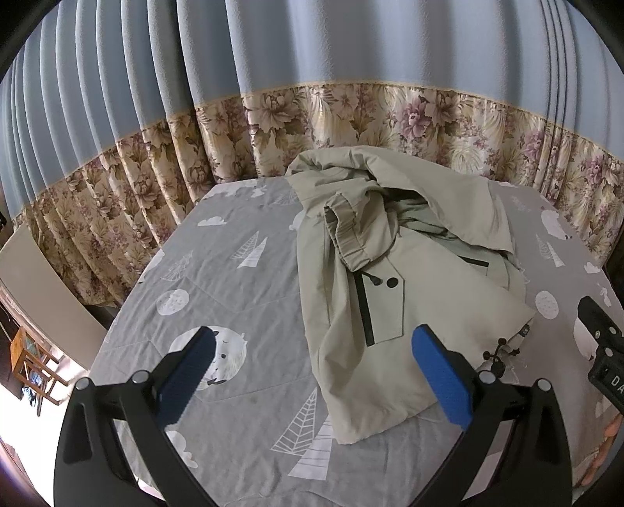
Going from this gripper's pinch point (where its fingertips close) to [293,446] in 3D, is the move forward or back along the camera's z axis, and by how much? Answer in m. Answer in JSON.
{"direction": "forward", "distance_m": 0.049}

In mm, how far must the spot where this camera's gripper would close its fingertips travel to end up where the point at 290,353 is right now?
154

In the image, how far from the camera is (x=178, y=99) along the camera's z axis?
489 mm

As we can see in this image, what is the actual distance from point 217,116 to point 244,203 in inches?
11.58

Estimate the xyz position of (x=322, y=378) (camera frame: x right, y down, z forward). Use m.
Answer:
(0.010, 0.115, 0.207)

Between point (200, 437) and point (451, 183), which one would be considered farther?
point (451, 183)

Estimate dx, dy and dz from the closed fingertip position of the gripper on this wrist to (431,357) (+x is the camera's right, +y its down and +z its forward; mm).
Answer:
(52, 9, -42)

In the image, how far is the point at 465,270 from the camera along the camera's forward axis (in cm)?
23.4

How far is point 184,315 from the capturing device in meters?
0.315

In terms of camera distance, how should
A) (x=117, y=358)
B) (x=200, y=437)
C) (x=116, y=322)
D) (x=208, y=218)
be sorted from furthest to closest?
(x=208, y=218)
(x=116, y=322)
(x=117, y=358)
(x=200, y=437)

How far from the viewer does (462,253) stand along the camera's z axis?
0.318 meters

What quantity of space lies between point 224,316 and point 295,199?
319 millimetres

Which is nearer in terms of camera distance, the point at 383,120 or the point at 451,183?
the point at 451,183

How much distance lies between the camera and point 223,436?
0.187 m

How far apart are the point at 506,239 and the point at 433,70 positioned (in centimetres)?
49.7

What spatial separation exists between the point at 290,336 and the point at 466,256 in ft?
0.930

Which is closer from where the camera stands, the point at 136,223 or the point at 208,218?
the point at 208,218

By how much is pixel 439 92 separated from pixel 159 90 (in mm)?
809

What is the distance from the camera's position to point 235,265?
0.385 metres

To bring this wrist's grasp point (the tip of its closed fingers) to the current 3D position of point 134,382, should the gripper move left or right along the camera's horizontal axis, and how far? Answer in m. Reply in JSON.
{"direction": "left", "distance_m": 0.062}

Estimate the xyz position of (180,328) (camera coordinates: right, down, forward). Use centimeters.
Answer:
(-18.9, 10.4, 29.7)

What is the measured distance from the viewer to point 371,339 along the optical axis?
25.0 centimetres

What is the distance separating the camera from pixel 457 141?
59.8 centimetres

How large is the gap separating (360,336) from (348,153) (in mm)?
322

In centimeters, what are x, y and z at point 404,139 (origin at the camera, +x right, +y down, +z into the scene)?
(26.9, -34.0, 60.3)

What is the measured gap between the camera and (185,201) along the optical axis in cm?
73.2

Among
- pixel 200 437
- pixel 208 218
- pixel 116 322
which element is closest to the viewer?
pixel 200 437
